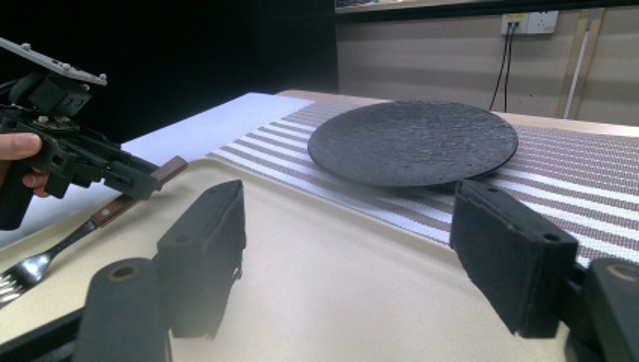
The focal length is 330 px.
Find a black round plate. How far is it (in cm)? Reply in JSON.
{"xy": [398, 144], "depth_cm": 36.2}
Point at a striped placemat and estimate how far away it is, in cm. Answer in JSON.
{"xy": [568, 174], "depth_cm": 28.4}
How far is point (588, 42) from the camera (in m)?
1.132
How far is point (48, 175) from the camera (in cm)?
28.1
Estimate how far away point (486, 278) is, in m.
0.081
